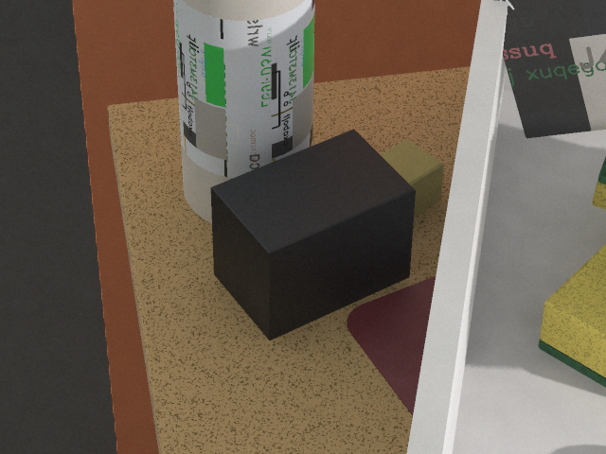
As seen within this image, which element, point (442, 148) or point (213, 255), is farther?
point (442, 148)

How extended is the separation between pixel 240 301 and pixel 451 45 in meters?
0.45

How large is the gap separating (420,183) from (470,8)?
1.177 feet

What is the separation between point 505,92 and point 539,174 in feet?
0.26

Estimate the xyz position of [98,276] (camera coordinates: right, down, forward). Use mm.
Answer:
(-218, 53, 1889)

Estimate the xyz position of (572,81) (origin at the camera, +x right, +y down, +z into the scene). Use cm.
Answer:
(14.1, -7.6, 93.0)

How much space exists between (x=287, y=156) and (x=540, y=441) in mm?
206

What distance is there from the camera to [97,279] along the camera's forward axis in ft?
6.19

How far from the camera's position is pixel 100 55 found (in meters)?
1.31

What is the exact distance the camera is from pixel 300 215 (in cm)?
93.4

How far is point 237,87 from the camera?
0.95 m

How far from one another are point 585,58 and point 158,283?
0.27m

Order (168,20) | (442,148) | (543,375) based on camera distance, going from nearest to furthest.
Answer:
(543,375), (442,148), (168,20)

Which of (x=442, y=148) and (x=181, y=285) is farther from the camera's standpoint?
(x=442, y=148)

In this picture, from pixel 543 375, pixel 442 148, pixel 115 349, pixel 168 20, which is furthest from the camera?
pixel 115 349

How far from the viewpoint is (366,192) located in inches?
37.29

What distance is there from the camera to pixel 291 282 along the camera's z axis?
3.080 ft

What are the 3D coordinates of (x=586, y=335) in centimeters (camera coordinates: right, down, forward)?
(14.7, 5.6, 92.1)

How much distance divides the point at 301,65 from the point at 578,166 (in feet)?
0.66

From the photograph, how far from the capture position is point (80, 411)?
175.3 centimetres

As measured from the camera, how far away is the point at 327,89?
1117 millimetres

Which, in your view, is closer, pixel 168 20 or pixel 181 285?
pixel 181 285

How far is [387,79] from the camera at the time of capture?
3.687 ft
